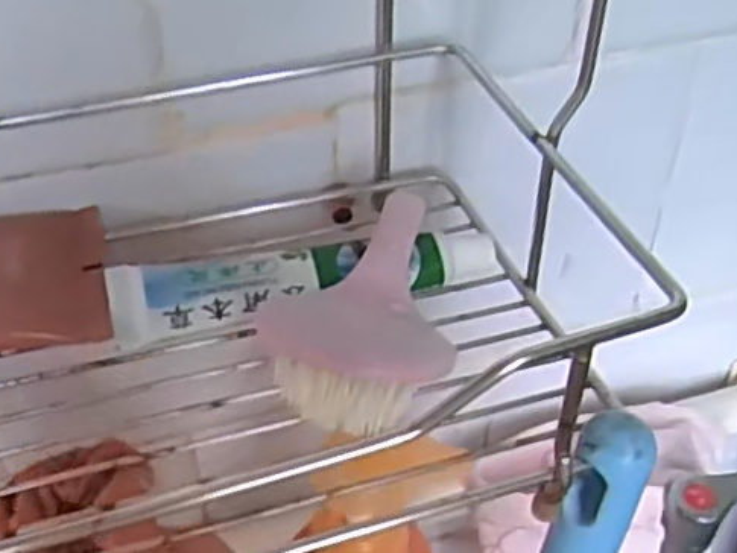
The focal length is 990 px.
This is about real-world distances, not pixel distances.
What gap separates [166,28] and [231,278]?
0.08 metres

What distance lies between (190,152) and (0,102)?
6.3cm

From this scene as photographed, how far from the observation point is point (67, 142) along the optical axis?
329 millimetres

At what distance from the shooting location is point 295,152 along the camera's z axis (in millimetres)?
357

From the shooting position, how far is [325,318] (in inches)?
12.17

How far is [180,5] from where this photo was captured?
0.31 meters

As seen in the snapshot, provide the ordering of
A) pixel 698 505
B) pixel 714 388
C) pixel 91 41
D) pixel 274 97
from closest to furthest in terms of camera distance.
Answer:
pixel 91 41 → pixel 274 97 → pixel 698 505 → pixel 714 388

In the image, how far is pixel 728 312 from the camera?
0.52 meters

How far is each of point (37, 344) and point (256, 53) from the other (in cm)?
11.7

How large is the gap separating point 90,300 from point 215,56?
0.09 m

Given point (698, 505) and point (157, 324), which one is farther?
point (698, 505)

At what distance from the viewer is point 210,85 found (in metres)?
0.33

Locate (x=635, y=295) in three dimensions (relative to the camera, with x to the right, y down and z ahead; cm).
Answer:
(13.2, 0.9, 48.8)

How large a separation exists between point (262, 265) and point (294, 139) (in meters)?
0.06

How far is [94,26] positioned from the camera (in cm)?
30.5

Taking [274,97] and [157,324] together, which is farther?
[274,97]

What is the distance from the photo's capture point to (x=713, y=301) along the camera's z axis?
20.41 inches

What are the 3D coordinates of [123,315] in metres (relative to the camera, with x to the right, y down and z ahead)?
(-0.076, 0.012, 0.310)

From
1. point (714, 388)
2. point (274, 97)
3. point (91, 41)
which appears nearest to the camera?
point (91, 41)

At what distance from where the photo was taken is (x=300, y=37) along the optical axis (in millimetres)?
329

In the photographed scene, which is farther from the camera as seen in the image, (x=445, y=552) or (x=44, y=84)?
(x=445, y=552)

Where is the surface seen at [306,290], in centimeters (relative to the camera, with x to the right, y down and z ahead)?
(-2.0, 0.5, 31.4)
